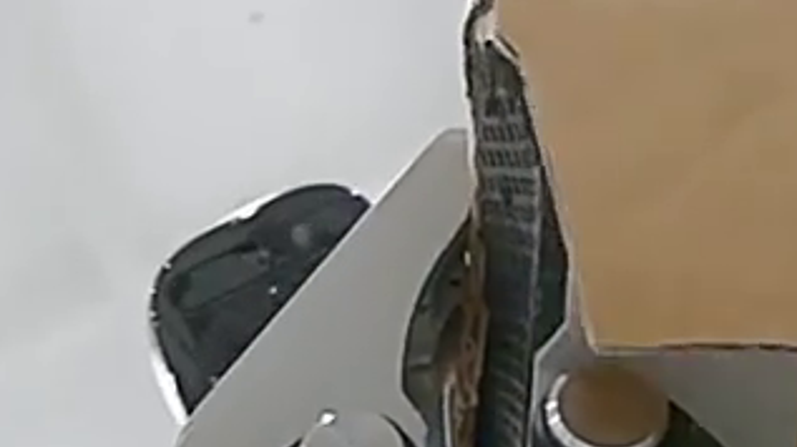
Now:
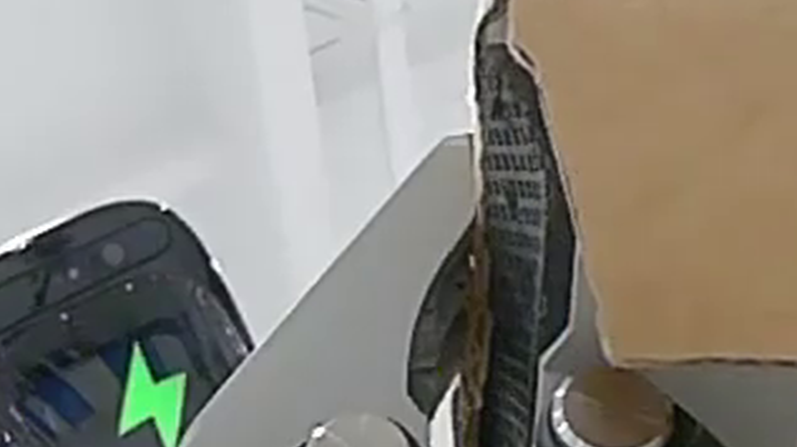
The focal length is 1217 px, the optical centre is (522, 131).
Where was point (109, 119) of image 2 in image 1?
[384, 105]
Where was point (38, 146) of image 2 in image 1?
[322, 134]
